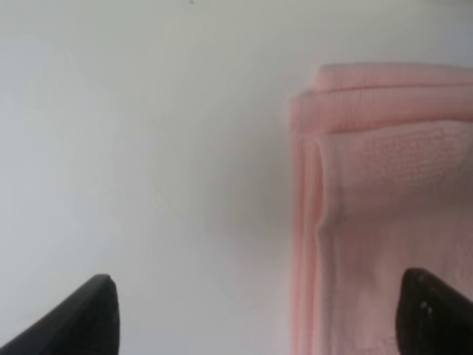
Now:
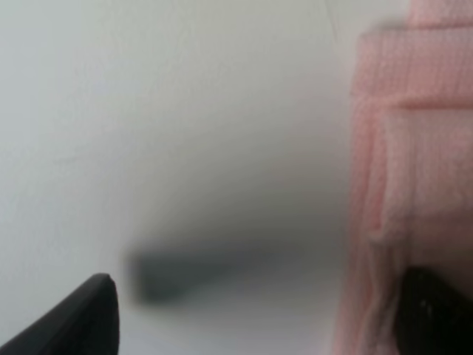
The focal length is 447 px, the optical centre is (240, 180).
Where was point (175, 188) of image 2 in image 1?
hidden
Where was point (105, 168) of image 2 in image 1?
hidden
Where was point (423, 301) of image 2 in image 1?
on the gripper
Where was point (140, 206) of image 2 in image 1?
hidden
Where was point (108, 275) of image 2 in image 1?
on the gripper
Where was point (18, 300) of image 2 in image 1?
out of view
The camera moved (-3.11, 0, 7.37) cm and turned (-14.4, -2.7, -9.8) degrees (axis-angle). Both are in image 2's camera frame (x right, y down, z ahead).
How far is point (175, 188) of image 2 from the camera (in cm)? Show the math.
Match in image 1: hidden, so can't triangulate
Depth ≈ 11.6 cm
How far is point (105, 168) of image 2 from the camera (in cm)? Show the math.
Match in image 1: hidden, so can't triangulate
Depth ≈ 11.7 cm
